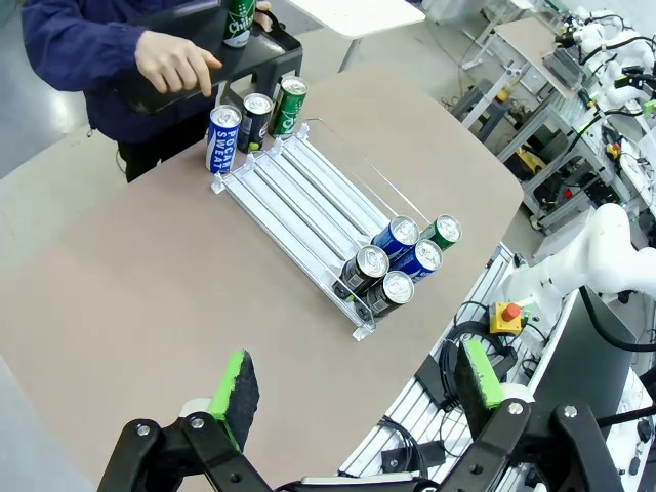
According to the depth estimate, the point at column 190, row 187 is sixty-three centimetres from the camera.
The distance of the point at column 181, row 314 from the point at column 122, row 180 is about one hundred twenty-eight centimetres.
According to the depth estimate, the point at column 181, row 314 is fifty-four centimetres from the camera.
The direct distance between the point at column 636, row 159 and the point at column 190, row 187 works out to two hundred forty-one centimetres.
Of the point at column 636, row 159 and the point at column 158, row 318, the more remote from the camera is the point at column 636, row 159.
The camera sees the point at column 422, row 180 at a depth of eighty-three centimetres.
